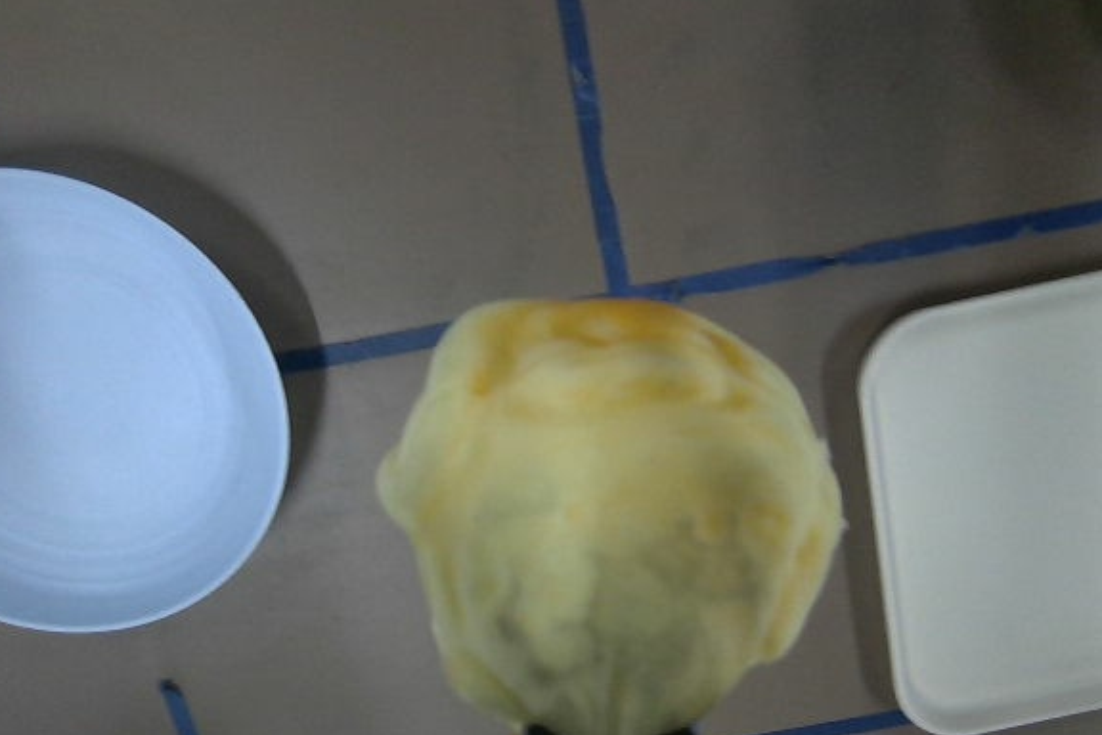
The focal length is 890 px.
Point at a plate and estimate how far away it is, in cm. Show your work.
Pixel: (104, 429)
Edge pixels: (102, 190), (102, 628)
Apparent size = 628 - 190 = 438 px
Real size ≈ 19.2 cm
Depth = focal length × real size / apparent size = 890 × 19.2 / 438 = 39.0 cm
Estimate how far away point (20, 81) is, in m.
0.352
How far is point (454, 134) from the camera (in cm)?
36.2
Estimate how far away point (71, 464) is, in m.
0.398
